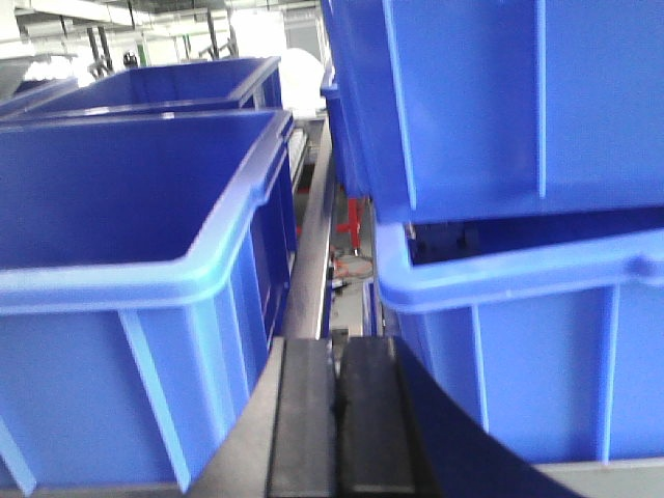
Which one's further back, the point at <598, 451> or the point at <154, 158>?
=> the point at <154, 158>
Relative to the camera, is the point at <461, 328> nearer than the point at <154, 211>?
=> yep
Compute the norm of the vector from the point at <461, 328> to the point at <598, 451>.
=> approx. 12.7 cm
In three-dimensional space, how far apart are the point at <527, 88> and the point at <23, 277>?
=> approx. 27.2 cm
